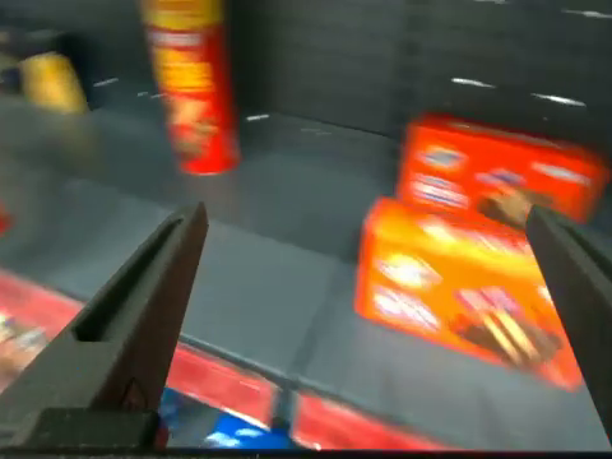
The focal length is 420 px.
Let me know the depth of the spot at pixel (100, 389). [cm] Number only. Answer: 6.9
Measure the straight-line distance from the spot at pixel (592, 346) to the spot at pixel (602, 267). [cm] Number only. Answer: 1.9
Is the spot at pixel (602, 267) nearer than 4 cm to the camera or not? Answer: no
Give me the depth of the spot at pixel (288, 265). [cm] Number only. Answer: 40.5
